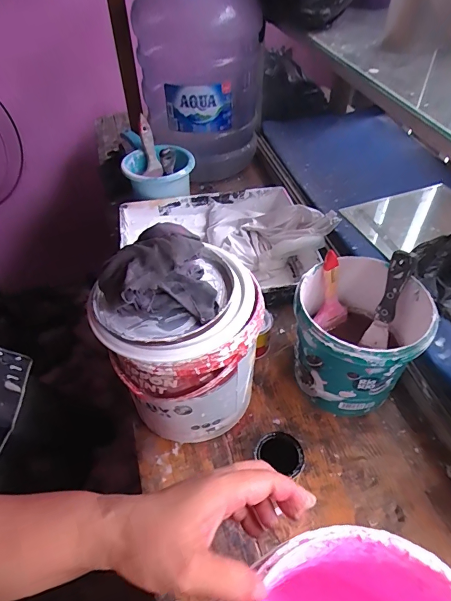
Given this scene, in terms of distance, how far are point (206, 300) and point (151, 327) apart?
2.50 inches

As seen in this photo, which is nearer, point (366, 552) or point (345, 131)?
point (366, 552)

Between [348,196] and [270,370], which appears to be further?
[348,196]

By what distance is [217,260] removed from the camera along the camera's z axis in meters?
0.47

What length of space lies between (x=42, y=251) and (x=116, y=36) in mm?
761

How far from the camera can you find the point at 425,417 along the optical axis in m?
0.54

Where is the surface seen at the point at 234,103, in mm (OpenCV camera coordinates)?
(19, -410, 836)

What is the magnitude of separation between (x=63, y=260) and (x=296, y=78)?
98.0 centimetres

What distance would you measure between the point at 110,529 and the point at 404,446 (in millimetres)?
413

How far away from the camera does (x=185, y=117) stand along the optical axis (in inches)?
33.50

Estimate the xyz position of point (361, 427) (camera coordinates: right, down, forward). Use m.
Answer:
(0.185, 0.173, 0.546)

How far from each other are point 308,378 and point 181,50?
0.80 meters

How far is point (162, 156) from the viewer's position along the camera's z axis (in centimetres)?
70.8

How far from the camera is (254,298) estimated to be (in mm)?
443

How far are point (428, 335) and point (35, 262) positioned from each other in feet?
4.39

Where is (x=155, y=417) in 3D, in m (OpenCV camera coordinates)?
(-0.088, 0.146, 0.502)

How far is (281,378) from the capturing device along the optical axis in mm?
603

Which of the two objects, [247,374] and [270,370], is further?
[270,370]

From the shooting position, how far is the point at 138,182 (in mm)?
782

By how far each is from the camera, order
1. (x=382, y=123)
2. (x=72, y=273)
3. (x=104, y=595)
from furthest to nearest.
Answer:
(x=72, y=273) > (x=382, y=123) > (x=104, y=595)

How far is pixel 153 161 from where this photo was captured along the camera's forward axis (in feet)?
2.77

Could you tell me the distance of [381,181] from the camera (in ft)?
2.94

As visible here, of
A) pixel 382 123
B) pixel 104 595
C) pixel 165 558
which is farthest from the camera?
pixel 382 123
